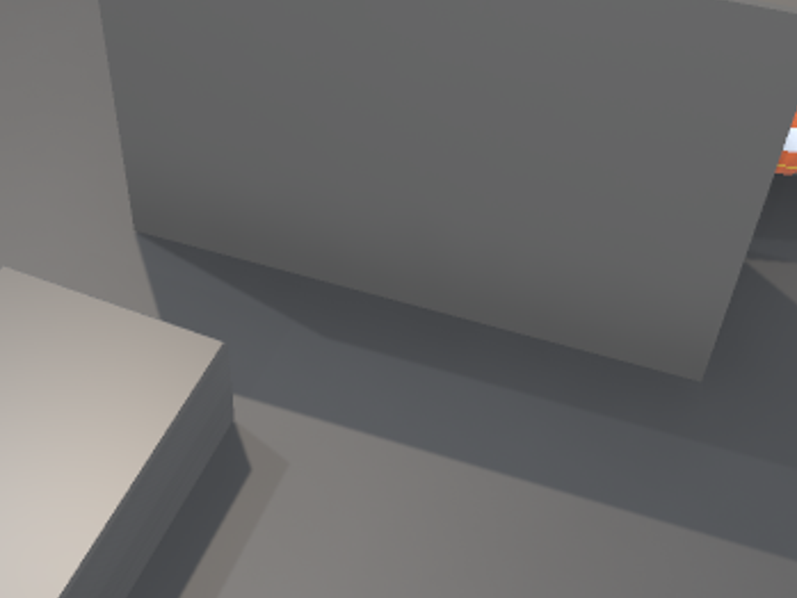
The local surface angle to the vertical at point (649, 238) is 0 deg.
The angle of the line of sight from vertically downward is 42 deg.
